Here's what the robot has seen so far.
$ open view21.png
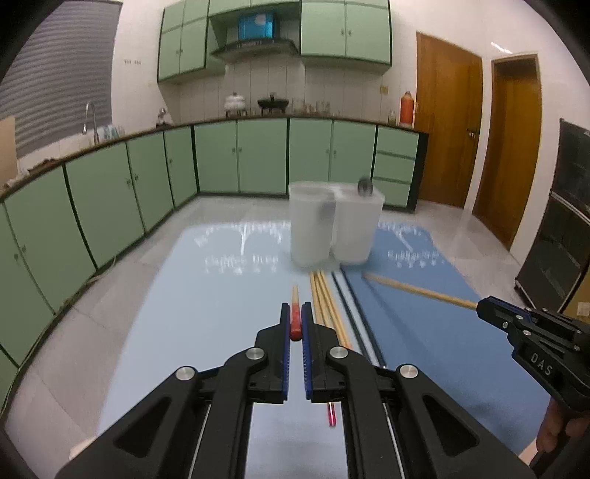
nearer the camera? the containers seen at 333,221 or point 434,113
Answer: the containers seen at 333,221
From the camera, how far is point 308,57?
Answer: 1.40 m
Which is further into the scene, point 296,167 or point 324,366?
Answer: point 296,167
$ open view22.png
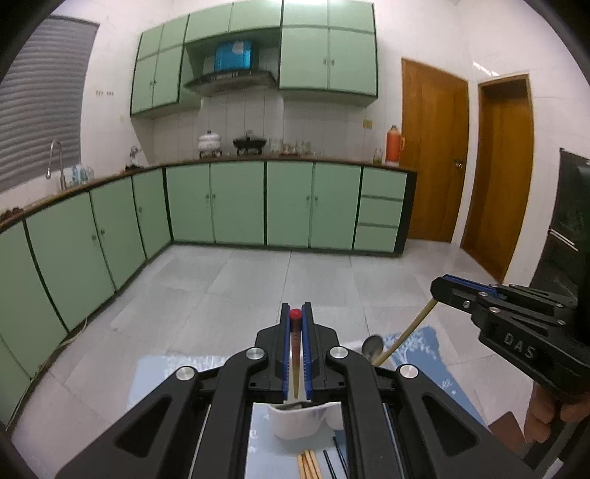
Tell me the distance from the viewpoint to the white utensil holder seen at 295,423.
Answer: 0.19 m
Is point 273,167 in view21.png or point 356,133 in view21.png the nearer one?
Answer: point 356,133 in view21.png
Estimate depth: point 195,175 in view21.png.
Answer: 2.05 m
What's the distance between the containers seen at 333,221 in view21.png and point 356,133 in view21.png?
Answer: 1.62 m
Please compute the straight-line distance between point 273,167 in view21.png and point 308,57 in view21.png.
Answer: 1.09 m
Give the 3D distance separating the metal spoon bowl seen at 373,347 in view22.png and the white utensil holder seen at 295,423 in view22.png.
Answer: 0.13 m
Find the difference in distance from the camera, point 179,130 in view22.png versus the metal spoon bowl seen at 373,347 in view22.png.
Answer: 1.76 m
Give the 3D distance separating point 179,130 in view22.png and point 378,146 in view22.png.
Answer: 2.13 m
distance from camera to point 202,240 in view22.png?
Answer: 1.96 m
